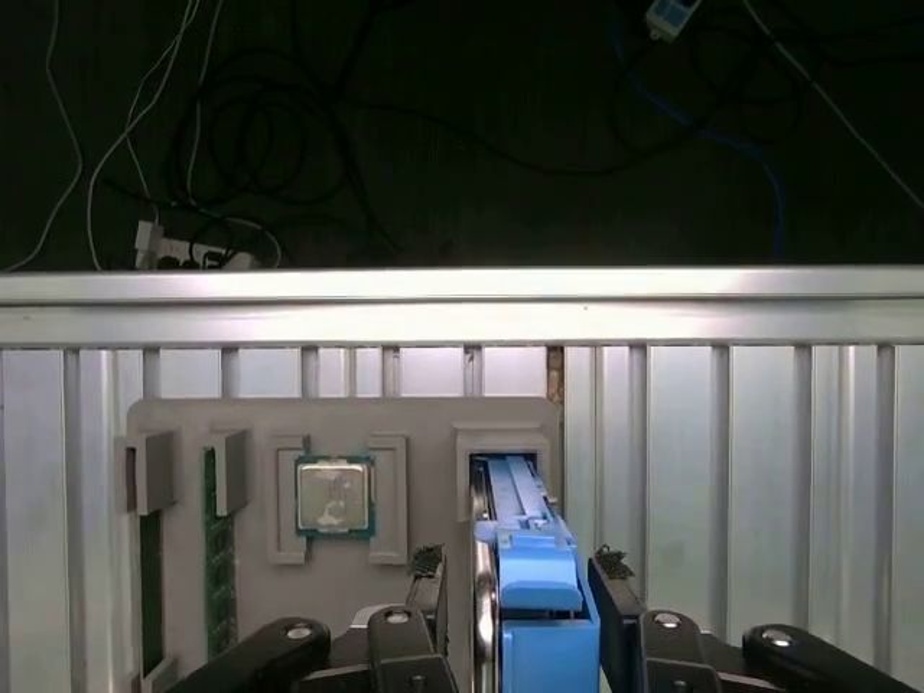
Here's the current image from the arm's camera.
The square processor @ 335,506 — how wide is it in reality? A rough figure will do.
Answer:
3 centimetres
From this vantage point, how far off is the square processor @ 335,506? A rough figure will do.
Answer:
26 centimetres
